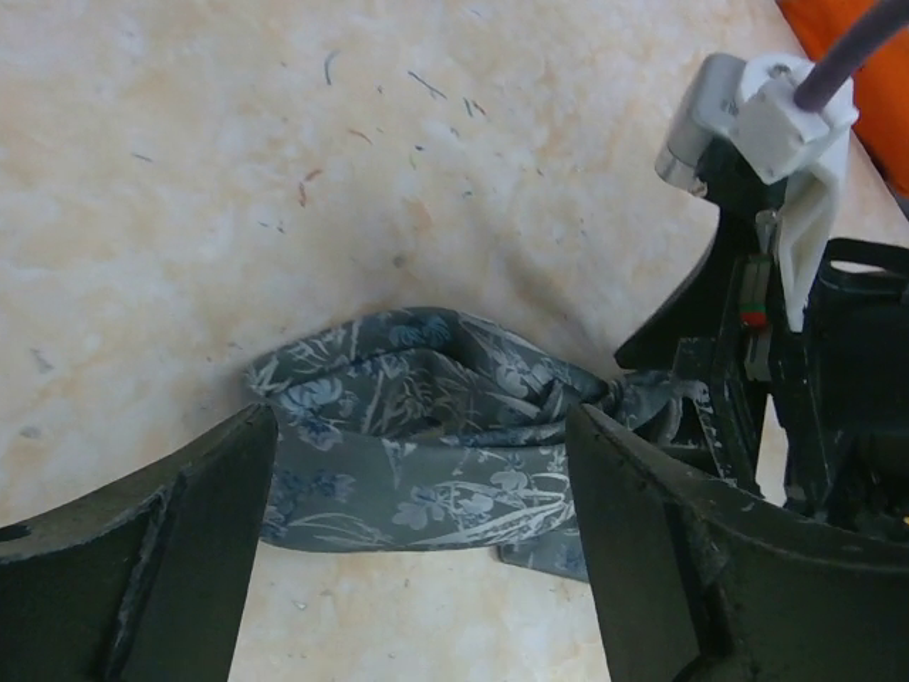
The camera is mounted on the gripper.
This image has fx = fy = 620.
Give the along-axis distance from the fingertip plane to the long grey flower-patterned fabric necktie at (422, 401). [centimetres] 5.0
